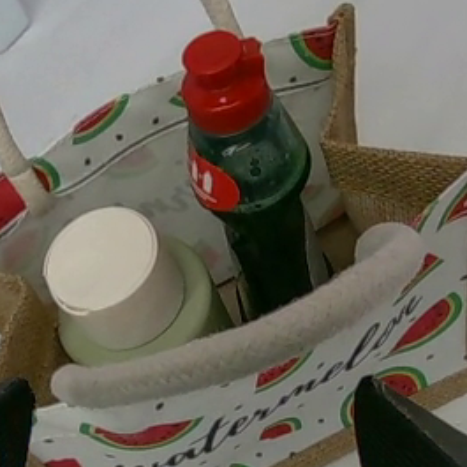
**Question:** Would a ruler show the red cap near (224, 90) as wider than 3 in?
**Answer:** nope

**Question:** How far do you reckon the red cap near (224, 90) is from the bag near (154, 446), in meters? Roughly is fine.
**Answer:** about 0.13 m

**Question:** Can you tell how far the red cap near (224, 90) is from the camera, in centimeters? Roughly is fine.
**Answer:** about 24 cm

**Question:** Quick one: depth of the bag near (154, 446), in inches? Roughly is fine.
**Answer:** about 11 in

